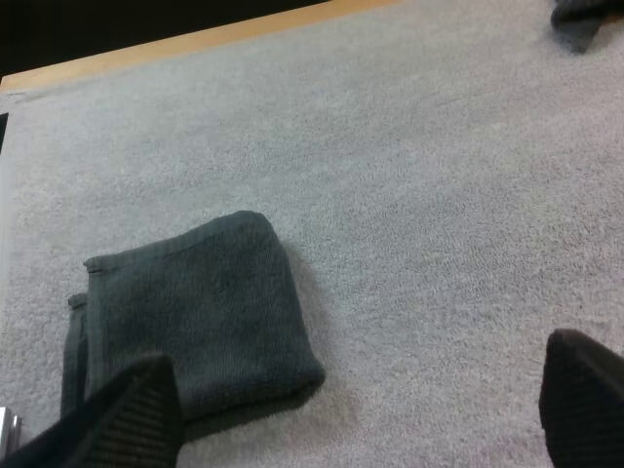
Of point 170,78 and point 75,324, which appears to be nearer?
point 75,324

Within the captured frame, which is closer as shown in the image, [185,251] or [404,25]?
[185,251]

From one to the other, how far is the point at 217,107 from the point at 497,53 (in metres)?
0.267

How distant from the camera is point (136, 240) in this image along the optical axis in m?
0.438

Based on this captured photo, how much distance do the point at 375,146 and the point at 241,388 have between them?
0.251 m

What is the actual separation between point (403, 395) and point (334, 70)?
1.144 ft

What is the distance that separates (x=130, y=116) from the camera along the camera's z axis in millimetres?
555

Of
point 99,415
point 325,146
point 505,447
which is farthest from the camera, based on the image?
point 325,146

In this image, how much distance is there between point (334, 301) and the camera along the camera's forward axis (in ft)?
1.252

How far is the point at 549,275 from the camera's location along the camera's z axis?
1.240 feet

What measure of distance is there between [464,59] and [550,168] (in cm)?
16.6

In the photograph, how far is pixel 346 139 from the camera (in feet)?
1.631

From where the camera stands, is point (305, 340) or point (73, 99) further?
point (73, 99)

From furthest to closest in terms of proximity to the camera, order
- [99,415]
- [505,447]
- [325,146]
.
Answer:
[325,146] → [505,447] → [99,415]

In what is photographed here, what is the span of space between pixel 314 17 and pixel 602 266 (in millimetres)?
422

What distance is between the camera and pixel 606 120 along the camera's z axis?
1.568ft

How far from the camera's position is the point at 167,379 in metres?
0.095

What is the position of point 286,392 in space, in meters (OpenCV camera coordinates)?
(-0.019, 0.082, 0.325)

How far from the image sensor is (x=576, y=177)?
17.17 inches

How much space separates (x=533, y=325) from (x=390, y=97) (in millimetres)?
261

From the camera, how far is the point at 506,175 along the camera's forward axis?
0.447 meters

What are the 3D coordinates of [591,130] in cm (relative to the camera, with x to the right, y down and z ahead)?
(21.2, -8.9, 47.1)

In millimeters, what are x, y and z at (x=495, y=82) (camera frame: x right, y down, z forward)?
(155, -143, 530)
